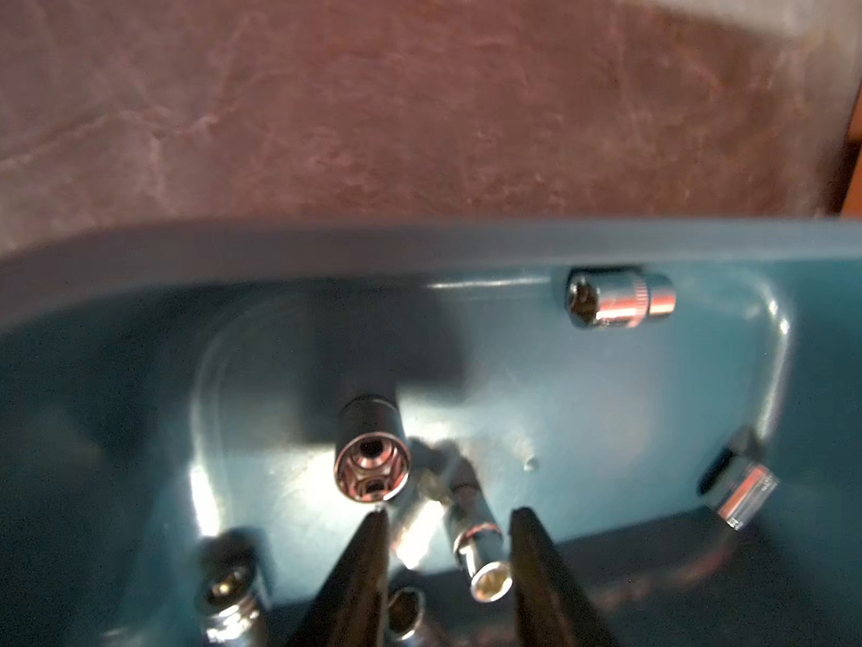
**Question:** Does a leftward nudge carry the short socket @ (621, 296) away from the centre or toward the centre of the image?
**Answer:** Toward the centre

**Question:** Tapping the slim socket @ (481, 555) on its left side as the camera sees it: will that move the slim socket @ (481, 555) away from the short socket @ (621, 296)?
**Answer:** No

